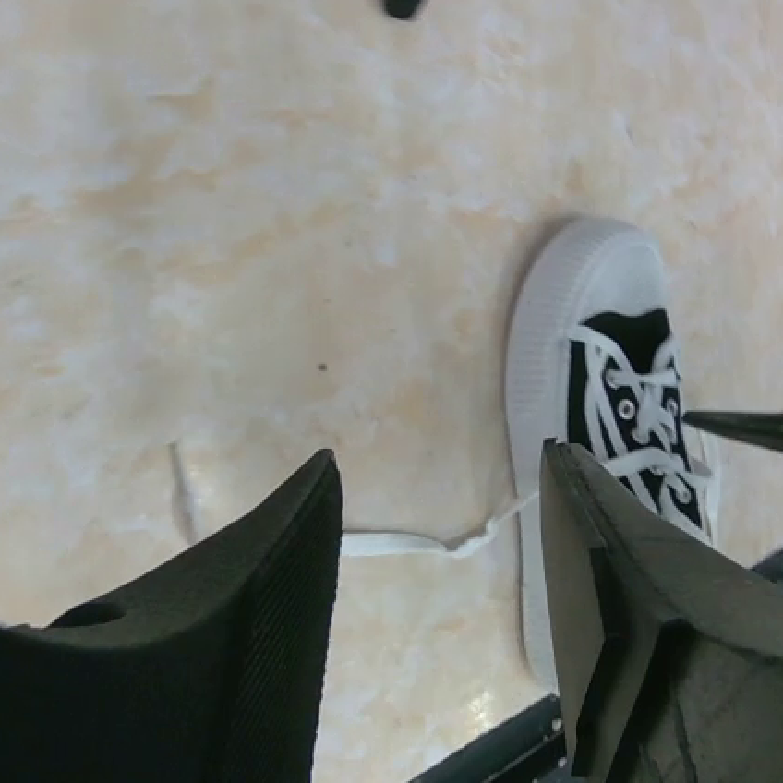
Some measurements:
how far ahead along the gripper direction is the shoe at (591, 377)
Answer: 156 mm
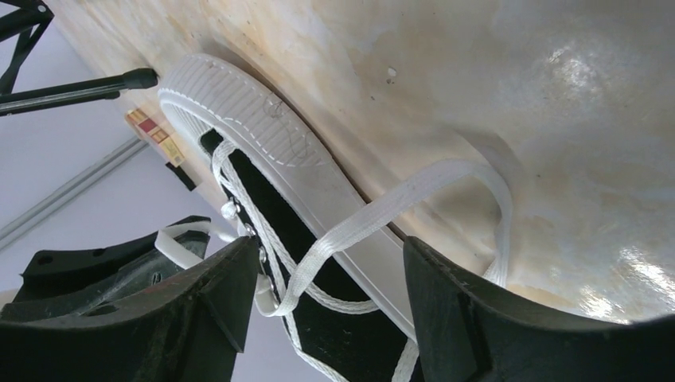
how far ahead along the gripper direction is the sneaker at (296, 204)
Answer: 21 mm
